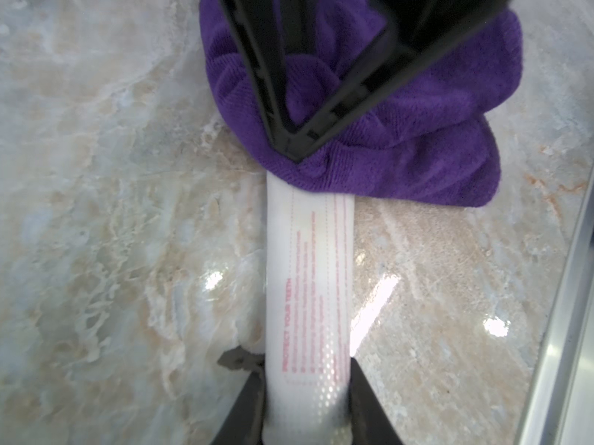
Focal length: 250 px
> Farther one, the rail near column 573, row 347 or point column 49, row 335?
The rail near column 573, row 347
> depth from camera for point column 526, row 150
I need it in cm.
15.9 cm
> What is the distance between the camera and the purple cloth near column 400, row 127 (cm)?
10.3 cm
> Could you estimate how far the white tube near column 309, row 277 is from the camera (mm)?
91 mm
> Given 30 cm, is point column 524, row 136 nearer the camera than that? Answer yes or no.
Yes
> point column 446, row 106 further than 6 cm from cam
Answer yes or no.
Yes
